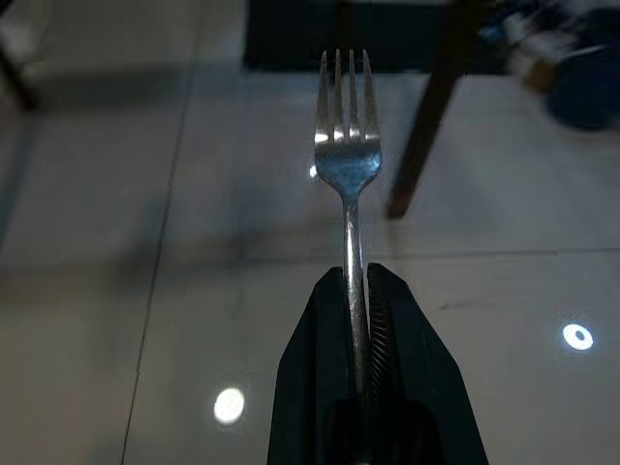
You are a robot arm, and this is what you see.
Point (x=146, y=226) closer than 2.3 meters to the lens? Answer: yes
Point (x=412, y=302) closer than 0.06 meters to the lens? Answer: no
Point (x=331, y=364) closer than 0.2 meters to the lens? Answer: yes
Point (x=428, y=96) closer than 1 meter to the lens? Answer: yes
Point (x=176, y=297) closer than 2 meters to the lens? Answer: yes
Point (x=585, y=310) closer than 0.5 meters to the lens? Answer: no
